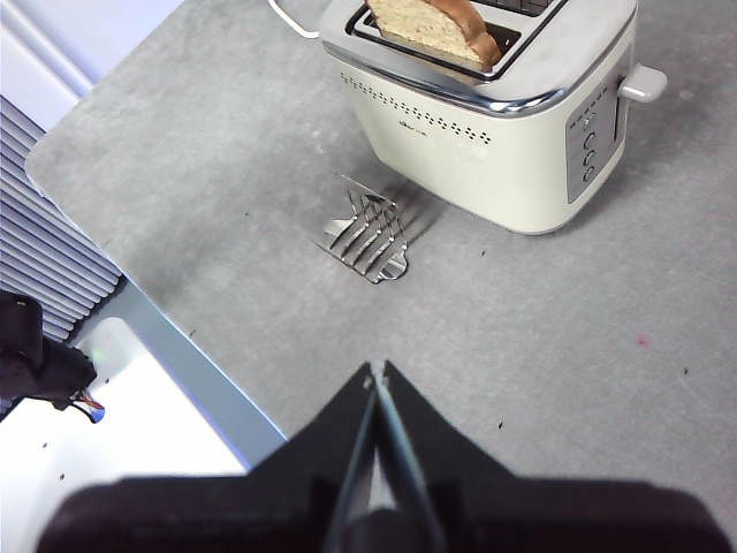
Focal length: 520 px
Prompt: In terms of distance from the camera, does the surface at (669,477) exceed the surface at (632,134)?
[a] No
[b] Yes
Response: a

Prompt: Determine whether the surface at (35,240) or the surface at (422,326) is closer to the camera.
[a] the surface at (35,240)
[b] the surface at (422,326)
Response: b

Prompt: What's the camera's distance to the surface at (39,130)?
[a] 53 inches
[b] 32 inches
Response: a

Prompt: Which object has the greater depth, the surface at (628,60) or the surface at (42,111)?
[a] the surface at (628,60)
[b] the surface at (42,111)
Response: b

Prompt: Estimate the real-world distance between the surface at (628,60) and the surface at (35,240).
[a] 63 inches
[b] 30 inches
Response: a

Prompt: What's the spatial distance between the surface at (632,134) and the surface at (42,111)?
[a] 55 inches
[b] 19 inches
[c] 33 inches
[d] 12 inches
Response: a

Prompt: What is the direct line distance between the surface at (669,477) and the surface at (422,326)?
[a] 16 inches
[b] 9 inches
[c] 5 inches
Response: b

